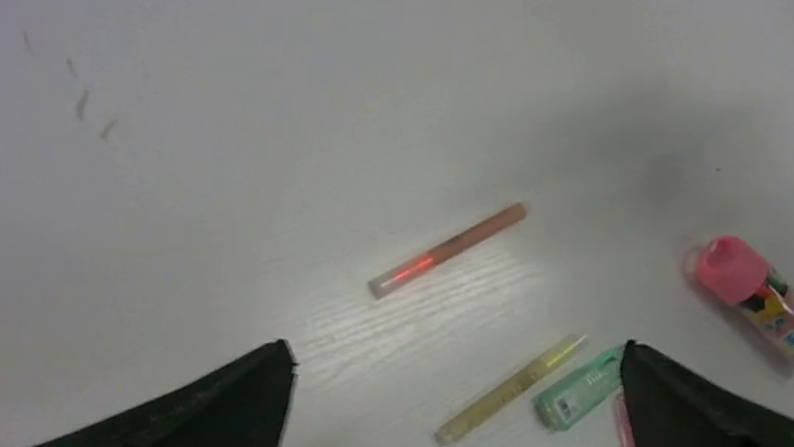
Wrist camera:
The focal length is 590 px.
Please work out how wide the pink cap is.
4.6 centimetres
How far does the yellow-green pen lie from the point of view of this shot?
37.8 centimetres
